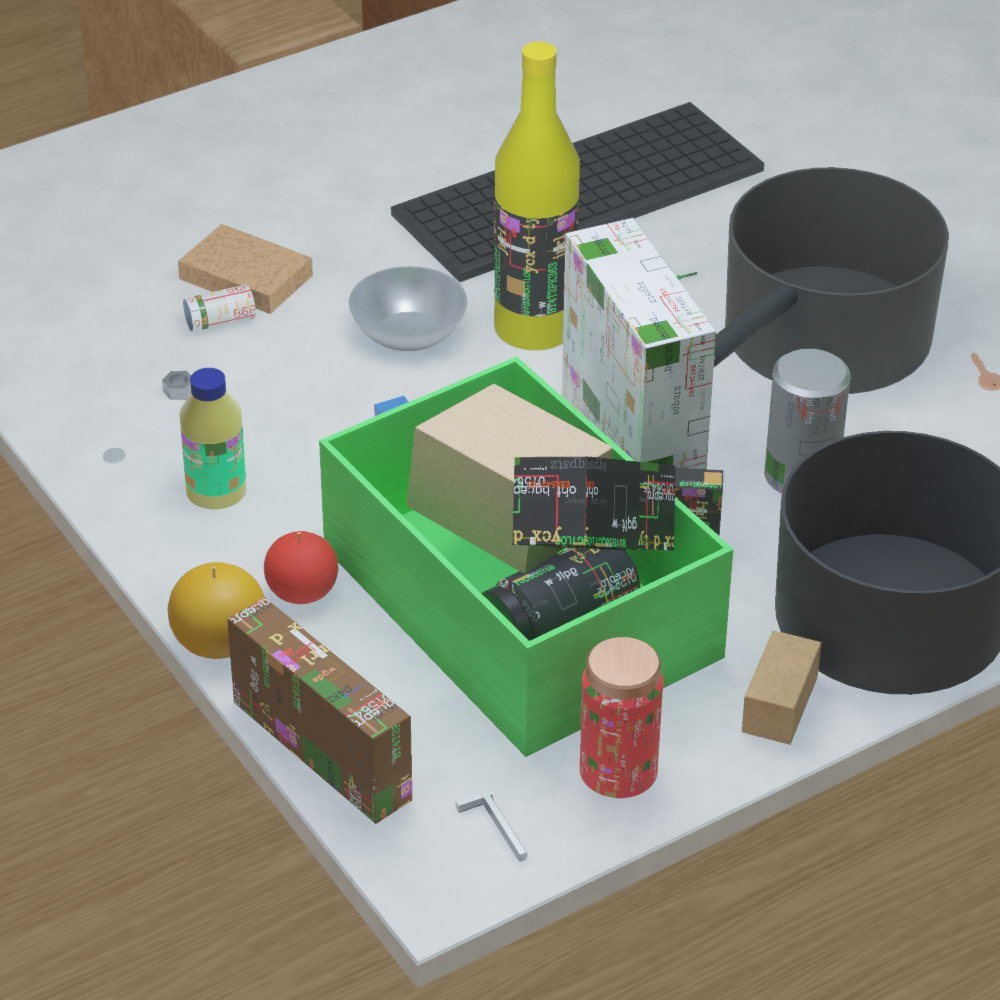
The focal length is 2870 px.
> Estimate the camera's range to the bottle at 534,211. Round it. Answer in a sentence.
Its depth is about 2.6 metres.
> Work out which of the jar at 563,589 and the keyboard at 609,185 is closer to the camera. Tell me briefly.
Should be the jar.
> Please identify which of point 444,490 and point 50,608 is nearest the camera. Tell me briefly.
Point 444,490, I think.
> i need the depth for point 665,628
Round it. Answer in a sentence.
It's 2.3 metres away.
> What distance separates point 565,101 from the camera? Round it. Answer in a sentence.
Point 565,101 sits about 3.0 metres away.
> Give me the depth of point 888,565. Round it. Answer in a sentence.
It's roughly 2.4 metres from the lens.
